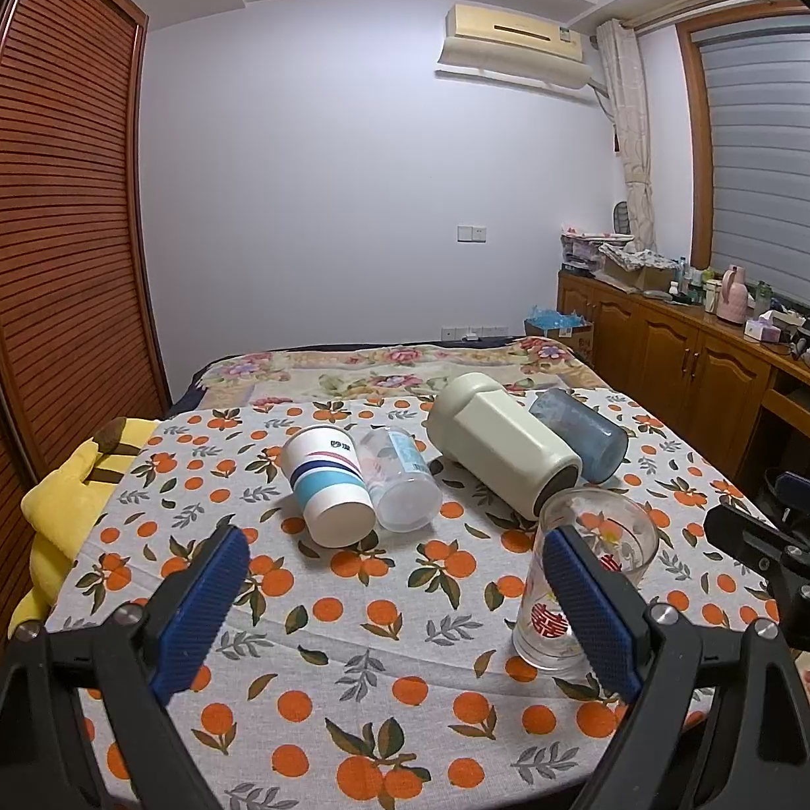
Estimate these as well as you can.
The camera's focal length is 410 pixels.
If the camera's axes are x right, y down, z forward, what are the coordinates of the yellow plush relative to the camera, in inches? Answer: (-18.0, 4.5, 16.2)
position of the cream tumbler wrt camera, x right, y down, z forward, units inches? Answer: (3.3, 1.0, 12.6)
